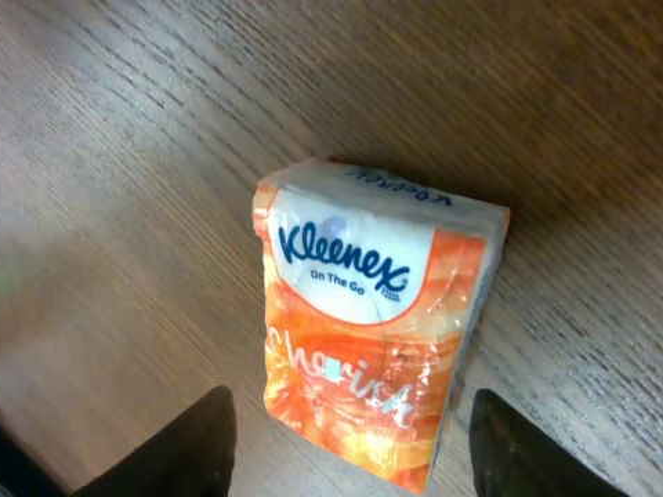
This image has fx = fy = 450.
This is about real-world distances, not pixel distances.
<question>How far do you reckon the point at (402, 436) is from the point at (557, 253)?</question>
<answer>55mm.</answer>
<question>camera to the point at (160, 320) distance pls</question>
<answer>182mm.</answer>
<question>Range to the point at (649, 383)?</question>
<answer>102mm.</answer>
<question>I'm wondering how far the point at (160, 320) is from the point at (442, 343).</question>
<answer>131mm.</answer>
<question>Distance of the point at (10, 112) from camera < 400mm? Write 1 for yes and 0 for no.</question>
<answer>1</answer>
